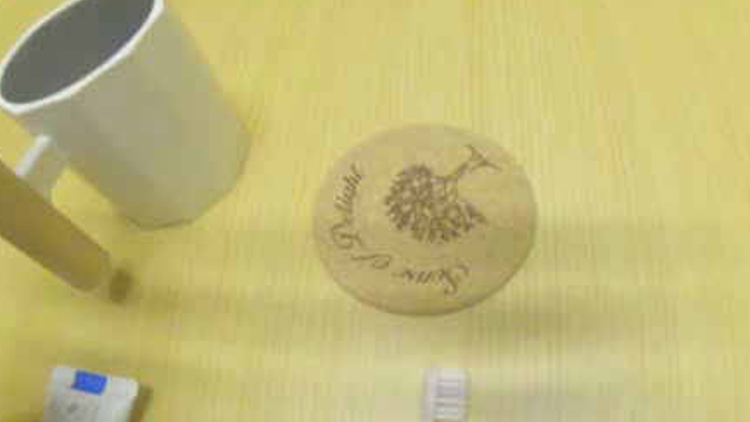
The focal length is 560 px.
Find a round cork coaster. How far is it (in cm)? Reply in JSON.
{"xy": [422, 222], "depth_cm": 22.3}
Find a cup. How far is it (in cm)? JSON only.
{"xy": [106, 87], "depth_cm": 15.1}
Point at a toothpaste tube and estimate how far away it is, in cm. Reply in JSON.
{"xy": [92, 398], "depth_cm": 18.6}
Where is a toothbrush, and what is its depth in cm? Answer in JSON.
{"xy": [444, 381], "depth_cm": 19.6}
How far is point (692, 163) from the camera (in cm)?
22.2
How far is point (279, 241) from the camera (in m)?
0.228
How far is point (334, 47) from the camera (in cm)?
27.2
